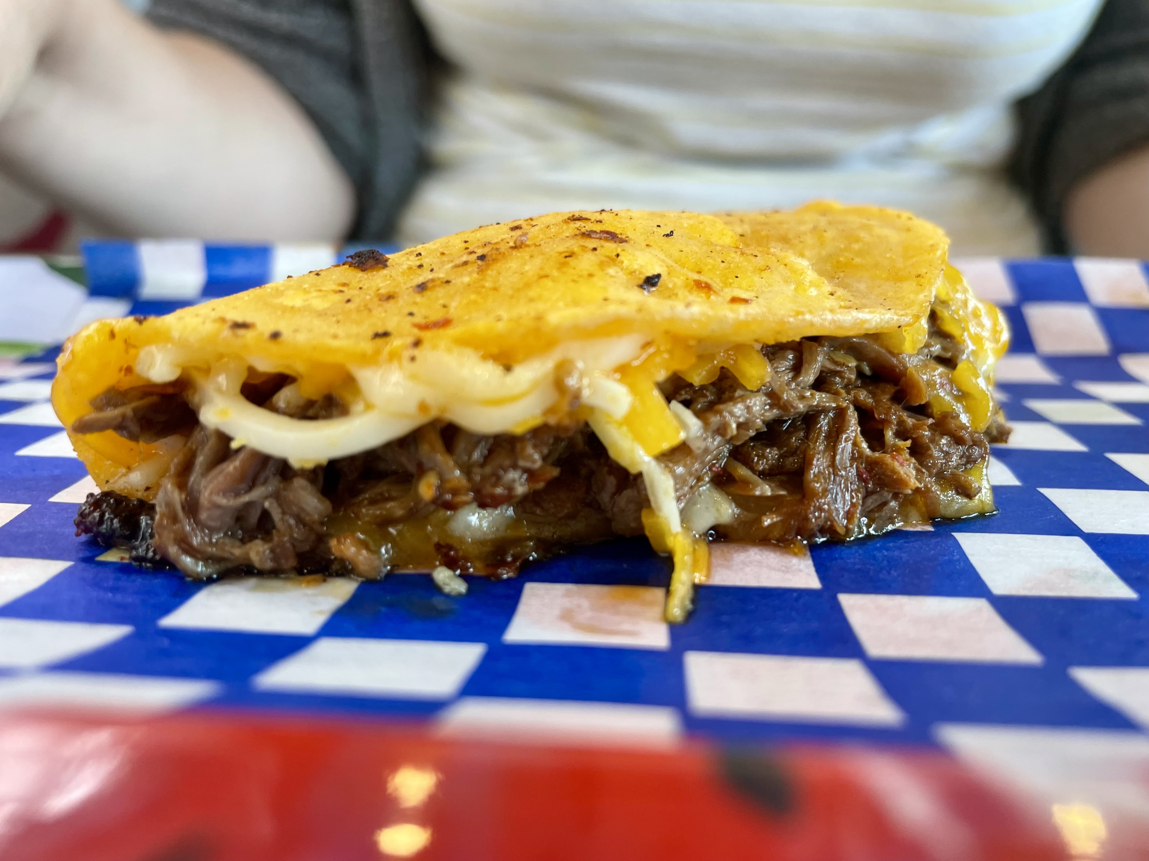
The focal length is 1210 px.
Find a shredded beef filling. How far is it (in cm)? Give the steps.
Pixel: (548, 478)
Edge pixels: (79, 512), (1003, 436)
Apparent size = √((1003 - 79)² + (512 - 436)²) = 927 px
Actual size ≈ 14.1 cm
Depth = focal length · actual size / apparent size = 1210 · 14.1 / 927 = 18.4 cm
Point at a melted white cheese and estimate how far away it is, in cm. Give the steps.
Pixel: (405, 397)
Edge pixels: (146, 377), (625, 387)
Apparent size = √((625 - 146)² + (387 - 377)²) = 479 px
Actual size ≈ 6.6 cm
Depth = focal length · actual size / apparent size = 1210 · 6.6 / 479 = 16.7 cm
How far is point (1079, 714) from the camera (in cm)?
13.6
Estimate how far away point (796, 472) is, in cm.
19.4
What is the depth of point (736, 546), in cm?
18.6
